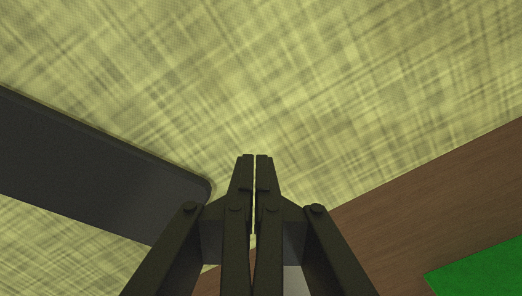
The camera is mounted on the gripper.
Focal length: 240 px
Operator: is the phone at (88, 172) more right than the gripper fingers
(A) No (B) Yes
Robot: A
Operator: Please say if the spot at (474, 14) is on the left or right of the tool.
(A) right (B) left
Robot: A
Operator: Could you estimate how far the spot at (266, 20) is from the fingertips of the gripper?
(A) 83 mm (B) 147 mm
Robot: A
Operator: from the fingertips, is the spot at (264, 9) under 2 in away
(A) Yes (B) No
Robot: B
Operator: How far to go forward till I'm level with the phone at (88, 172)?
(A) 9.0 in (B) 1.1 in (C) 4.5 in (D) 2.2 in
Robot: B
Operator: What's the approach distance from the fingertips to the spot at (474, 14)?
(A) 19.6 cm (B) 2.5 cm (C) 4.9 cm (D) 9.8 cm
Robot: C
